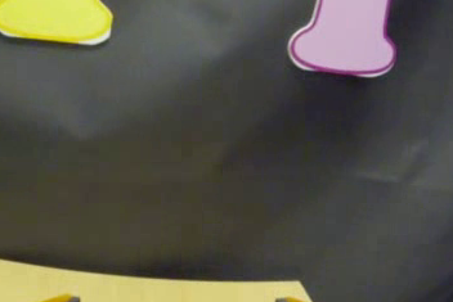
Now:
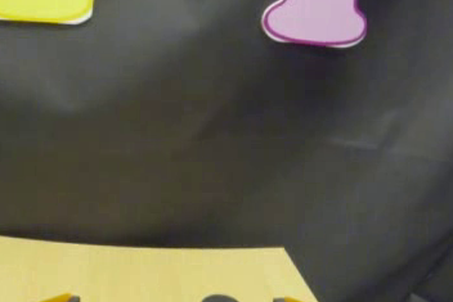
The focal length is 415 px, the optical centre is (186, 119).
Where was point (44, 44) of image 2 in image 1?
[58, 64]
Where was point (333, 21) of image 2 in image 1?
[362, 48]
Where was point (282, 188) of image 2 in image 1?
[301, 220]
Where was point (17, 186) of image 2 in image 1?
[25, 210]
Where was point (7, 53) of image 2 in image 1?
[19, 71]
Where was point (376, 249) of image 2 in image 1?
[393, 283]
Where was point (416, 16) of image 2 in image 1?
[444, 43]
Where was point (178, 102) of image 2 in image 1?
[197, 129]
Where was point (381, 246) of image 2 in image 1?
[398, 279]
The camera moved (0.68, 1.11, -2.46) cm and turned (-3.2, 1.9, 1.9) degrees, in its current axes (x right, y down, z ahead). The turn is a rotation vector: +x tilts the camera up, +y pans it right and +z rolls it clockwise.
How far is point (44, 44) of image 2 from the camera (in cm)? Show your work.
Match in image 1: (58, 64)
Lens distortion: too large to triangulate
Depth ≈ 48.7 cm
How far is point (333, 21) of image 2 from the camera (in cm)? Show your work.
Match in image 1: (362, 48)
Lens distortion: too large to triangulate
Depth ≈ 51.1 cm
